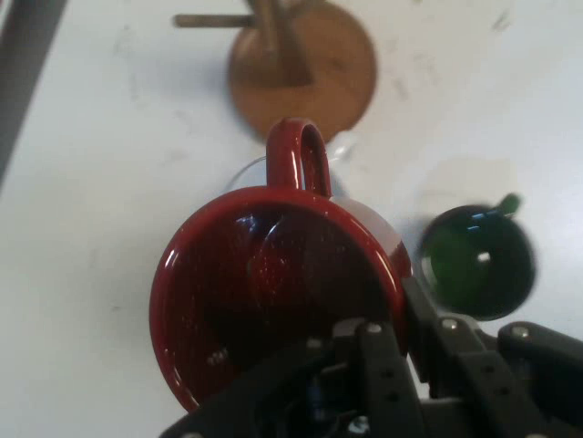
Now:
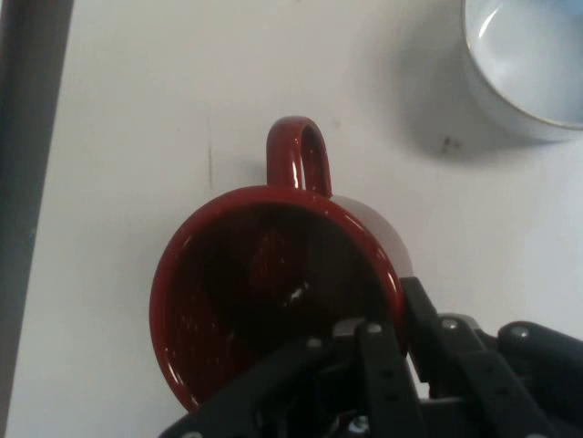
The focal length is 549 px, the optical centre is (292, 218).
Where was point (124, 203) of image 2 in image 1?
[45, 277]
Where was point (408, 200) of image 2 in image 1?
hidden
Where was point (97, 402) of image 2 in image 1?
[1, 411]
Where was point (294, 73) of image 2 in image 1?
[169, 213]
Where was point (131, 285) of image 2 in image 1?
[39, 333]
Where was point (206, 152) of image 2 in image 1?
[105, 253]
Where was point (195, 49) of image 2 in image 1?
[110, 186]
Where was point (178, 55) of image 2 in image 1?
[99, 188]
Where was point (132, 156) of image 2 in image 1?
[56, 247]
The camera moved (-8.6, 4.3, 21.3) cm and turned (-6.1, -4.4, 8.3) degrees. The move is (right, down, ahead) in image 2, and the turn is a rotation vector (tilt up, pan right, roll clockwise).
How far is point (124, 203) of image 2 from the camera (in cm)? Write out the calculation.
Match in image 1: (45, 277)
Lens distortion: small
Without the rotation = (45, 277) rotated by (6.1, 4.4, -8.3) degrees = (102, 248)
Shift in y = 248 − 203 = 45 px
Pixels from centre = 248 − 218 = 30 px
Depth = (focal length × move down − pixels from centre × move ahead) / shift = (549 × 4.3 − 30 × 21.3) / 45 = (2360.7 − 639) / 45 = 1721.7 / 45 = 38.3 cm
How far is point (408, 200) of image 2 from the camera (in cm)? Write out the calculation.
Match in image 1: hidden, so can't triangulate
Estimated depth ≈ 33.6 cm
